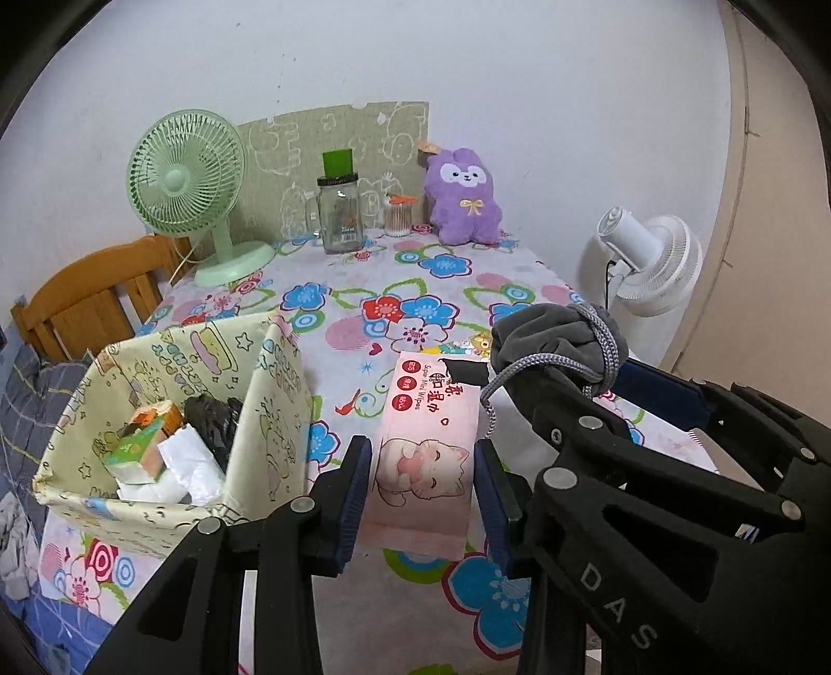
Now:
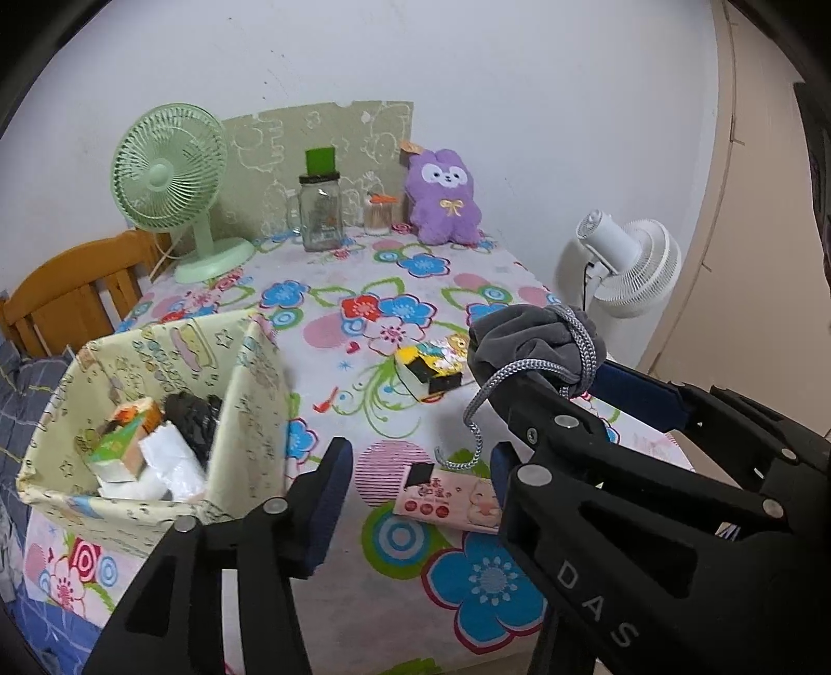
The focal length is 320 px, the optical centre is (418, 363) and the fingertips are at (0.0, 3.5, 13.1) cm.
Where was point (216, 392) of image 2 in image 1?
[236, 395]
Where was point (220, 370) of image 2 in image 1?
[240, 373]
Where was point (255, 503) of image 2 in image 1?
[275, 505]
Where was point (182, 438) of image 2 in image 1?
[202, 441]
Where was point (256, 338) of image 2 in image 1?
[276, 341]
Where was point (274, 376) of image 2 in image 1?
[295, 378]
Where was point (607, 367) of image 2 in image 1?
[630, 365]
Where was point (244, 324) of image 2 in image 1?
[265, 326]
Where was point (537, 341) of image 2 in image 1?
[560, 341]
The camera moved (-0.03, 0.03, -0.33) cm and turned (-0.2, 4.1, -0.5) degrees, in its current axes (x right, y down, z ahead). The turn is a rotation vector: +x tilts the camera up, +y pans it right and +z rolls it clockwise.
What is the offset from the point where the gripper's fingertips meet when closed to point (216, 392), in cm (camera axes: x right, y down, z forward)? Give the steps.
In image 1: (236, 395)
Lens distortion: too large to triangulate
Depth ≈ 22.8 cm
Right of the camera ≈ -16.8 cm
Down from the camera ≈ 2.4 cm
Offset = (right, down, depth) - fingertips = (-16.8, 2.4, 22.8) - (0.0, 3.5, 13.1) = (-16.8, -1.1, 9.7) cm
Would closing now pinch that exact spot? no
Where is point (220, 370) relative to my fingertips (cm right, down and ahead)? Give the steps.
In image 1: (240, 373)
Lens distortion: too large to triangulate
Depth ≈ 21.9 cm
Right of the camera ≈ -15.7 cm
Down from the camera ≈ 0.6 cm
Offset = (right, down, depth) - fingertips = (-15.7, 0.6, 21.9) - (0.0, 3.5, 13.1) = (-15.7, -2.9, 8.8) cm
Would closing now pinch that exact spot? no
